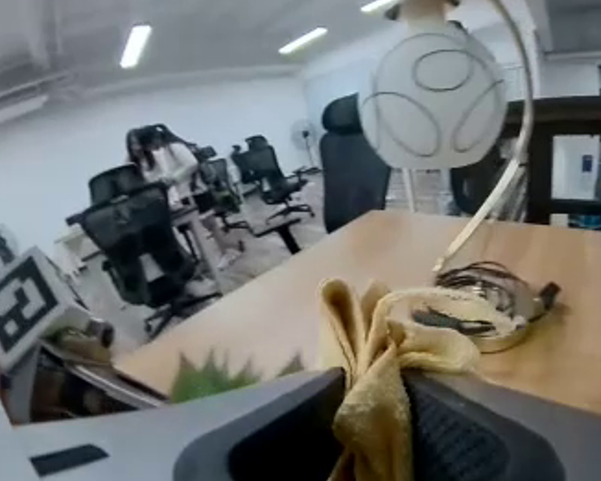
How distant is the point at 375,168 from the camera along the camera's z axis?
1073 mm

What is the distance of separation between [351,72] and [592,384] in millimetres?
5948

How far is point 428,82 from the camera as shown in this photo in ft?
0.530

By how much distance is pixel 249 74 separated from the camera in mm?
5276

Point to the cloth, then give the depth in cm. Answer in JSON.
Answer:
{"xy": [375, 448], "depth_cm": 7.9}

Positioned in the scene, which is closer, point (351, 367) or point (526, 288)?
point (351, 367)

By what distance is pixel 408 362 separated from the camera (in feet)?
0.287

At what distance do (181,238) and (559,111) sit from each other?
212.4 centimetres

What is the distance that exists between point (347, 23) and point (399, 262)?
5.886 metres

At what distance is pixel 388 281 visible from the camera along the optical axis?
457 millimetres

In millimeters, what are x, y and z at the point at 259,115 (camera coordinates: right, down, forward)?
(-929, -2550, 5562)

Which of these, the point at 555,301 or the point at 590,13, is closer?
the point at 555,301

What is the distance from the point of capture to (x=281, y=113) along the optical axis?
5.804 metres

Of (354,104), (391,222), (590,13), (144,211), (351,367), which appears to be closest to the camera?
(351,367)

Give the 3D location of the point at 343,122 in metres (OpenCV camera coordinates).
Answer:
(0.177, -0.530, 1.181)

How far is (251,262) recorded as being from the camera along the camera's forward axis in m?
2.807

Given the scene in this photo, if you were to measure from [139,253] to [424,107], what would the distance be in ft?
5.747

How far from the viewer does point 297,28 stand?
16.644ft
